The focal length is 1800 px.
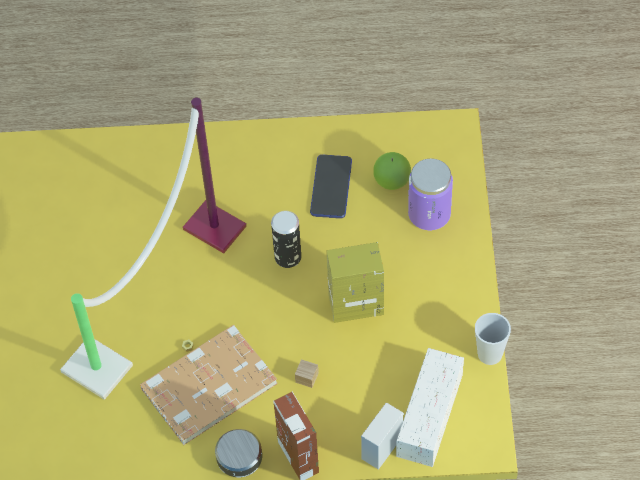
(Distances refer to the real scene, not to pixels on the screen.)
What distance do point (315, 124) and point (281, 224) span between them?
35.8cm

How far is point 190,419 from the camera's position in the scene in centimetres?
333.1

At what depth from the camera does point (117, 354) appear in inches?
134.35

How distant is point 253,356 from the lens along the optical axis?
3397mm

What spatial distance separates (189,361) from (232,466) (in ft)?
0.793

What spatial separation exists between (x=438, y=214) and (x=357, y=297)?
0.255 m

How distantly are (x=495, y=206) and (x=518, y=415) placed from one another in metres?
0.580

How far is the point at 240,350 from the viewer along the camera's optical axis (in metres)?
3.404

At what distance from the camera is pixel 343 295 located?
3.368 meters

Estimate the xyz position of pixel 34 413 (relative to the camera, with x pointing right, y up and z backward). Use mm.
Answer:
(-535, -325, -3369)

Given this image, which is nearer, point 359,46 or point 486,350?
point 486,350

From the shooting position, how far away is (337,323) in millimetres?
3451

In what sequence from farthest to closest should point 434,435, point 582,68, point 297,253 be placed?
point 582,68 → point 297,253 → point 434,435

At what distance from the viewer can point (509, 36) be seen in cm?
477.7

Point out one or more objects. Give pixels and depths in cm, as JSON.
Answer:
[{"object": "can", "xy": [286, 239], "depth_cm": 342.4}]

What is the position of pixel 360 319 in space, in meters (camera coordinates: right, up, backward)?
(0.078, -0.153, -3.454)

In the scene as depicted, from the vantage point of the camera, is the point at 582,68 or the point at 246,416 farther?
the point at 582,68

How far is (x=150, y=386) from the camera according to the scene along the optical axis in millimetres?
3370
